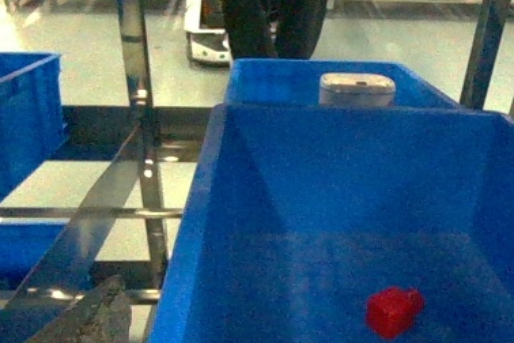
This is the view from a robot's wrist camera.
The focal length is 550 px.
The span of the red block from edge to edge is 5.3 centimetres.
